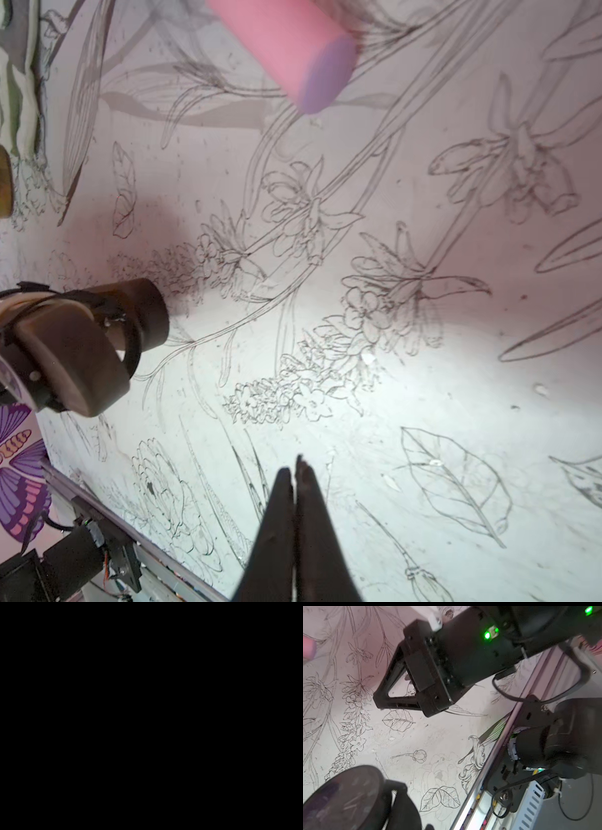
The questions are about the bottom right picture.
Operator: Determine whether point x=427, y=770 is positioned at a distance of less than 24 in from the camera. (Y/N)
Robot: Y.
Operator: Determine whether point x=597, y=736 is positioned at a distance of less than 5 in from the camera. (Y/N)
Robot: N.
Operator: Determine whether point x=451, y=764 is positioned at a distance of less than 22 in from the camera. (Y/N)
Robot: Y.
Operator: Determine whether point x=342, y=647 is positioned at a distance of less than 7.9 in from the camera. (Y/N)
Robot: N.
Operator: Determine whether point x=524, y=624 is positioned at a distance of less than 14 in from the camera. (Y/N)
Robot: Y.
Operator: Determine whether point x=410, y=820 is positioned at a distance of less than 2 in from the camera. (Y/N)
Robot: N.
